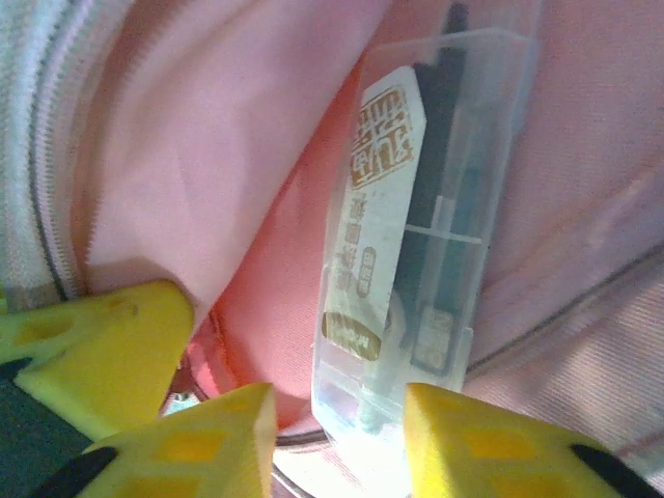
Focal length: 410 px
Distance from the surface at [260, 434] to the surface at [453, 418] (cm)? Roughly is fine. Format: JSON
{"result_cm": 3}
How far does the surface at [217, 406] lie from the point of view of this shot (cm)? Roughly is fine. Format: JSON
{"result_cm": 8}
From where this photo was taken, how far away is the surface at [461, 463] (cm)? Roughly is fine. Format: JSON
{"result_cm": 6}
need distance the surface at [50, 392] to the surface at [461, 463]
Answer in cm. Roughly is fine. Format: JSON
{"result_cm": 8}
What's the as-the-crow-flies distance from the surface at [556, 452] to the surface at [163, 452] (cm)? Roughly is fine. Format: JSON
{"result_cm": 6}
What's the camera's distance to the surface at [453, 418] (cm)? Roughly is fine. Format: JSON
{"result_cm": 7}
